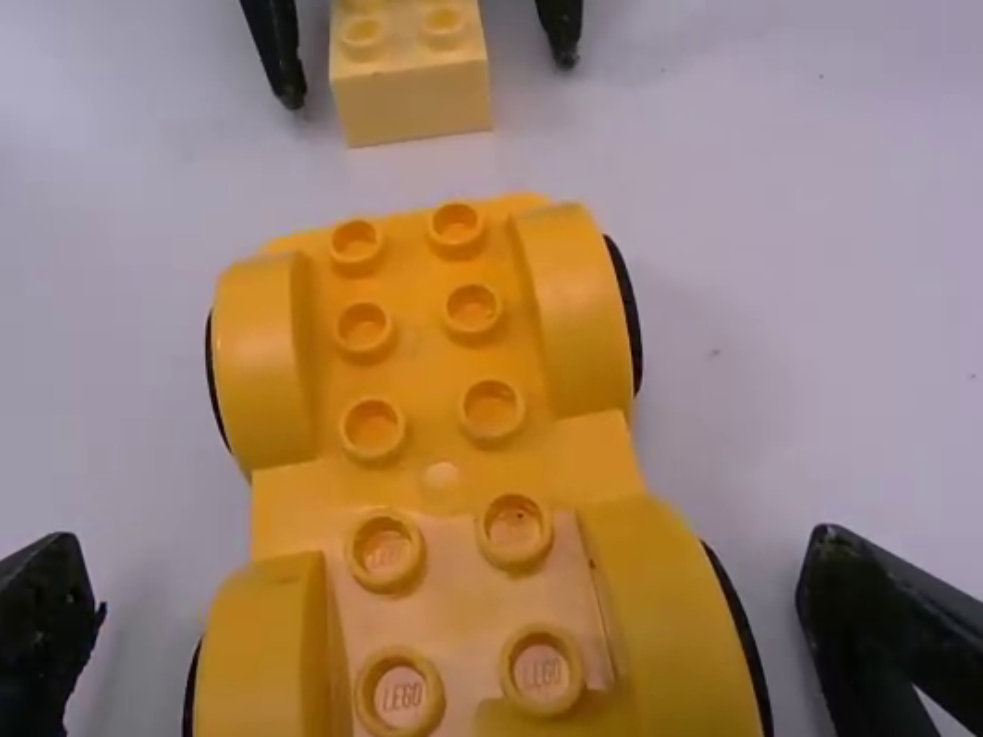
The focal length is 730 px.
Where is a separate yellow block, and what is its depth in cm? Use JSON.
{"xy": [408, 60], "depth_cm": 14.4}
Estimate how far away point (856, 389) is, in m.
0.12
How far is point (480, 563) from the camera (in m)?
0.09
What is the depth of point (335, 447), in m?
0.10
